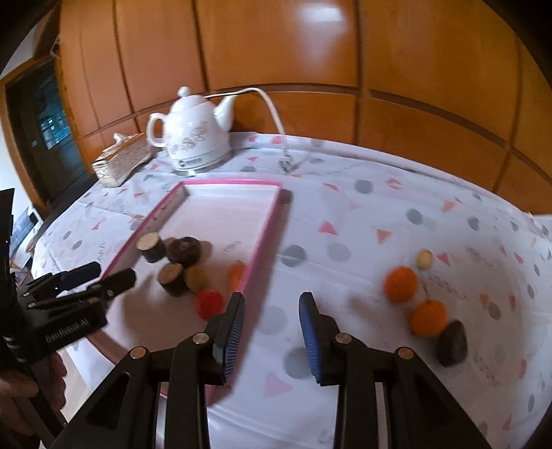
Is the surface at x=90, y=220 or the surface at x=343, y=266 the nearer one? the surface at x=343, y=266
Compare the depth of the surface at x=192, y=218 and the surface at x=296, y=362; which is closer to the camera? the surface at x=296, y=362
Can you tell how far the surface at x=244, y=366 is from the camera, in cm? 16 cm
What is the direct line distance between the surface at x=244, y=366 and the surface at x=343, y=266, in cm? 15 cm
